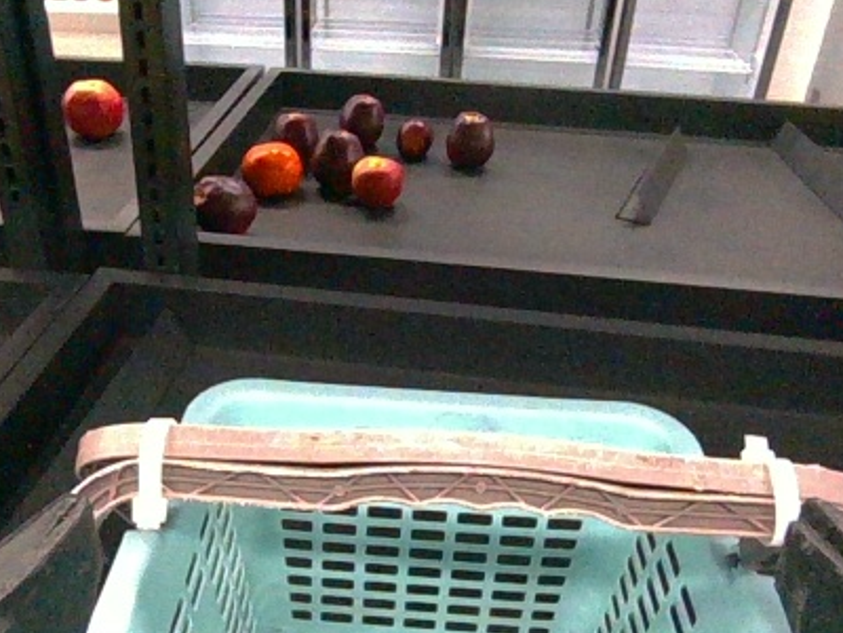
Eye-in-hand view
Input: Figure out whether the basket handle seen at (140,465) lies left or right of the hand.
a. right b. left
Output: b
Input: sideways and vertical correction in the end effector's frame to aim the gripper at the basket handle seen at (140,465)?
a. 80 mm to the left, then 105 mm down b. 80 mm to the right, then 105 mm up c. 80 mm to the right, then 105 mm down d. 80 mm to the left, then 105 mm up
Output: a
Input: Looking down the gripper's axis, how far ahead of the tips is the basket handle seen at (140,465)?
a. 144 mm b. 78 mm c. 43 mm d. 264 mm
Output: a
